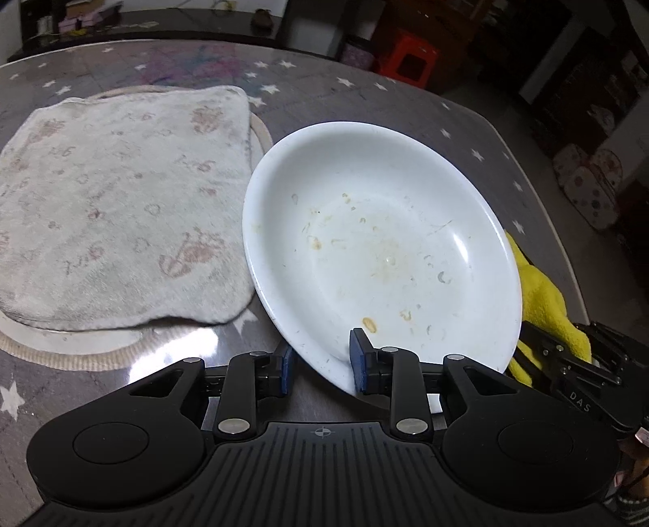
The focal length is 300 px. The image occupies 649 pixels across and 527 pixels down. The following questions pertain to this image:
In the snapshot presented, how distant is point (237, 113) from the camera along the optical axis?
272 millimetres

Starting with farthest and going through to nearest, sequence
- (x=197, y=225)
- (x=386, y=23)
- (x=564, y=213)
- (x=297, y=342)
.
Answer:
(x=564, y=213) > (x=386, y=23) > (x=197, y=225) > (x=297, y=342)

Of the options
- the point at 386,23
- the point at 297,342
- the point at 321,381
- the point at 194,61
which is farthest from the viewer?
the point at 386,23

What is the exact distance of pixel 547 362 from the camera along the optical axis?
18.4 centimetres

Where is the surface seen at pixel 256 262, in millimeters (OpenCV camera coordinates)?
(-32, -2, 146)

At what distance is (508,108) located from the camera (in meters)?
3.077

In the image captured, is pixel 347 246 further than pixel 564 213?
No

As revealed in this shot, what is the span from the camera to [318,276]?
177mm

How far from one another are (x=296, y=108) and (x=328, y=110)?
0.040 m

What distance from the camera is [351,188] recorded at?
20.9 centimetres

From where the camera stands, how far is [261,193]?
16.5cm

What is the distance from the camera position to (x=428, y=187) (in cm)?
21.7

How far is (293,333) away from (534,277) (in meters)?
0.222

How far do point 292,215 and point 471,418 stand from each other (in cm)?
14.9

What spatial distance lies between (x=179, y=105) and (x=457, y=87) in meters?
3.326

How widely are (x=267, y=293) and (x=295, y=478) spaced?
0.099 meters

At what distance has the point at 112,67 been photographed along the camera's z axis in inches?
10.83

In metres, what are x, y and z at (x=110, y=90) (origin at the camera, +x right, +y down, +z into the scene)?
(-0.256, -0.212, 0.251)

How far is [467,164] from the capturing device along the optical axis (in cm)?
36.7

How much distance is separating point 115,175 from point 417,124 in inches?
14.75

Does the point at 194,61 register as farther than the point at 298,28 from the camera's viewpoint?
No

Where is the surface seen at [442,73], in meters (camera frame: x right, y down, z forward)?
(0.956, -1.539, 1.935)

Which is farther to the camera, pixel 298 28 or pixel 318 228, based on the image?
pixel 298 28
